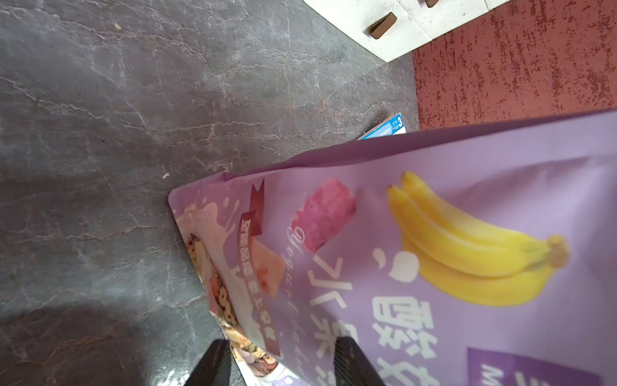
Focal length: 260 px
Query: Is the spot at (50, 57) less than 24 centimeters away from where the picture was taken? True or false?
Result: True.
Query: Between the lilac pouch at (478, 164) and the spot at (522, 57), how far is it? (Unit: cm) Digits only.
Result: 66.8
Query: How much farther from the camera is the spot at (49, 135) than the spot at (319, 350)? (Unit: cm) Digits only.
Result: 3.3
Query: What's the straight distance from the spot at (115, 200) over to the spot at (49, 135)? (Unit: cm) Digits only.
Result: 4.6
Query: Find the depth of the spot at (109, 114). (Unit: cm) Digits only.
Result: 15.5
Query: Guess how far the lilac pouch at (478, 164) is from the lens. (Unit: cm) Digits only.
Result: 7.1
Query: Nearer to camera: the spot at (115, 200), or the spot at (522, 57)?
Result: spot at (115, 200)
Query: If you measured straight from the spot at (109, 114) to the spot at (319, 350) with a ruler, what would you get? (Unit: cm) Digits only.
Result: 17.6
